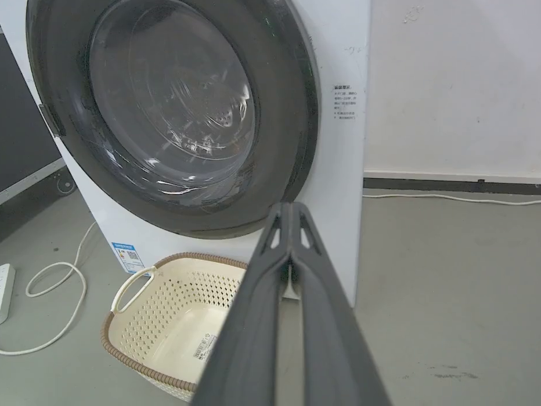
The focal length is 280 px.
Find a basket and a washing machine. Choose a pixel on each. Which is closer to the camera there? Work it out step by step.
Basket: pixel (159, 332), depth ≈ 62.0 cm
Washing machine: pixel (198, 82), depth ≈ 46.2 cm
Comparison: 46.2 < 62.0
Closer: washing machine
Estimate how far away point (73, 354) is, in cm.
61.9
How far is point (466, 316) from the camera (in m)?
0.603
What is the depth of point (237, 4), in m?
0.328
